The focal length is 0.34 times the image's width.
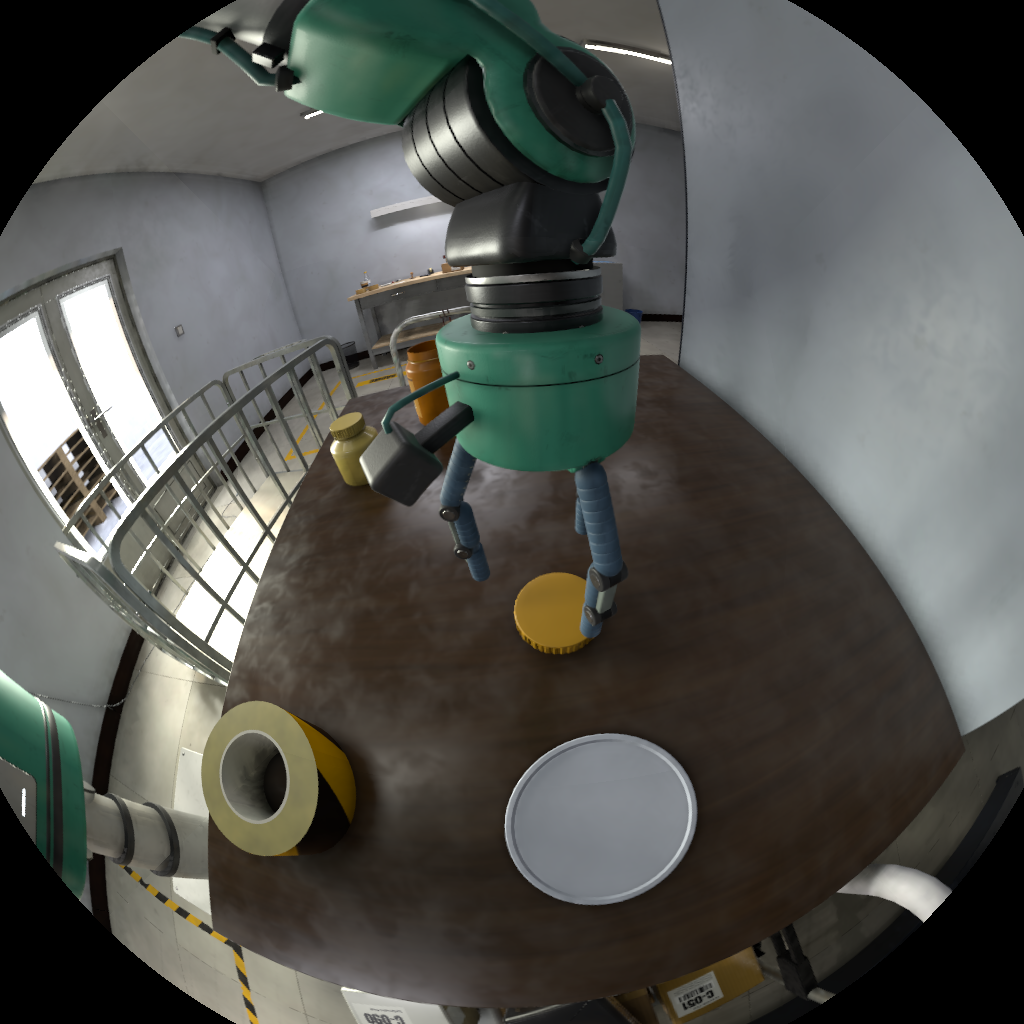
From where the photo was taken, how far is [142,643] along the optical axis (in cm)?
107.2

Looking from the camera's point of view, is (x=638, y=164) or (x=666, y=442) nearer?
(x=666, y=442)

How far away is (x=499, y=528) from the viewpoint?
16.94 inches

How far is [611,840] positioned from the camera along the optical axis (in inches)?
6.77

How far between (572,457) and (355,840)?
0.341 meters

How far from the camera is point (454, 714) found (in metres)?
0.271

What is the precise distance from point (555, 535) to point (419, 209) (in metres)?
4.092

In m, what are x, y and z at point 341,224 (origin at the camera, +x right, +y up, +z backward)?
(-1.865, 3.144, -2.596)

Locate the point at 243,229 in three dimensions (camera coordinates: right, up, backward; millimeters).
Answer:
(-2678, 2818, -1922)

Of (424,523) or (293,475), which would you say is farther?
(293,475)

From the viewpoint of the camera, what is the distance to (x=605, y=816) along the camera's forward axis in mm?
188

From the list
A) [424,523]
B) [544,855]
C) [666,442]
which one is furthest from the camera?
[666,442]

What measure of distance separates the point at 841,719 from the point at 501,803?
33.2cm

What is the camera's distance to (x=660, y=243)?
10.181 ft

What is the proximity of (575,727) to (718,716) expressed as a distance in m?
0.129

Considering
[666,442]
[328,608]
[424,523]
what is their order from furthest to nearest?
1. [666,442]
2. [424,523]
3. [328,608]

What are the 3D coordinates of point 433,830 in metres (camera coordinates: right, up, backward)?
(-0.063, -0.254, -0.193)

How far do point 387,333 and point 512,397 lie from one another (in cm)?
431.6

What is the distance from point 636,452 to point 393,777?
521 mm

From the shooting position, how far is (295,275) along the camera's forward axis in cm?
286.4

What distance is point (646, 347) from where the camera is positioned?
3020 mm

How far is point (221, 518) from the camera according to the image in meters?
1.381
